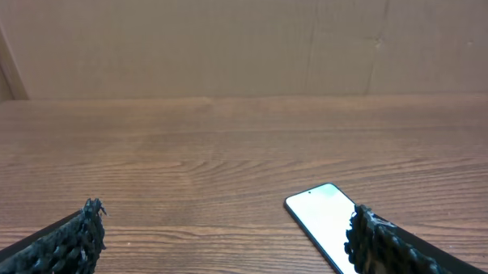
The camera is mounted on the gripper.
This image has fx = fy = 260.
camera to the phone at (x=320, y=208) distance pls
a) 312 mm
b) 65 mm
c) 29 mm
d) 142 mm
a
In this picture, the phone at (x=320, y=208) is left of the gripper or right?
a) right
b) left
a
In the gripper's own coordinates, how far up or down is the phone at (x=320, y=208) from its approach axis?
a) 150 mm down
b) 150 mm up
a
